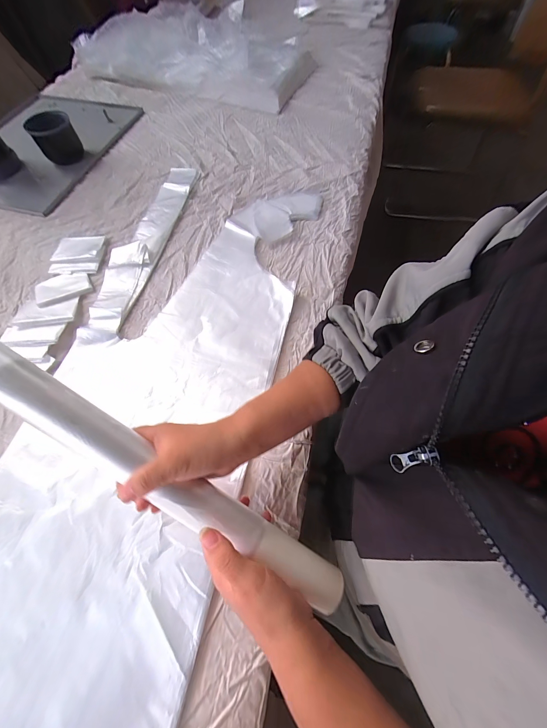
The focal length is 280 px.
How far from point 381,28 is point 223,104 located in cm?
82.9

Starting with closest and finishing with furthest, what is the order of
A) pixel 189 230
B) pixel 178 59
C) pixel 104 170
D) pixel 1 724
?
pixel 1 724 < pixel 189 230 < pixel 104 170 < pixel 178 59

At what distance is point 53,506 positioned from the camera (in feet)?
1.053

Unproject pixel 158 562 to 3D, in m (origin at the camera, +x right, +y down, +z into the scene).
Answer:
(-0.123, 0.214, 0.296)

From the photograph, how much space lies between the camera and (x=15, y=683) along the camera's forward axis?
10.17 inches

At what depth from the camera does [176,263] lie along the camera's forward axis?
0.498 meters

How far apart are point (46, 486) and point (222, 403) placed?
0.225 metres

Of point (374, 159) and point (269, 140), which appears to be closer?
point (269, 140)

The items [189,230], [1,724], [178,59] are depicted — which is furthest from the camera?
[178,59]

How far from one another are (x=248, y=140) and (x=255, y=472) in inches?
29.36

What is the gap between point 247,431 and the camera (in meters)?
0.259

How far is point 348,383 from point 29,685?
419 mm

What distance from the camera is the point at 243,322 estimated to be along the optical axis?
430 millimetres

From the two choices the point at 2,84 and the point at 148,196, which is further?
the point at 2,84

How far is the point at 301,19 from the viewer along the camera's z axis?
3.613ft

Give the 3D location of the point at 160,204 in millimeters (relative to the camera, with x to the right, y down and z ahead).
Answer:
(-226, -318, 556)

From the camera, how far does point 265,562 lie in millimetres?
247

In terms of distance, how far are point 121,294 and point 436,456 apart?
487 millimetres

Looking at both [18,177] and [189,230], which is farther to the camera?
[18,177]

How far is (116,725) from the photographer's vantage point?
9.56 inches

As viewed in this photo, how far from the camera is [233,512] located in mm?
257

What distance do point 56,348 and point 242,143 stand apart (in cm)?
60.9

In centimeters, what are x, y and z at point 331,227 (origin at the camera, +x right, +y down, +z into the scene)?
(11.1, -26.1, 53.0)
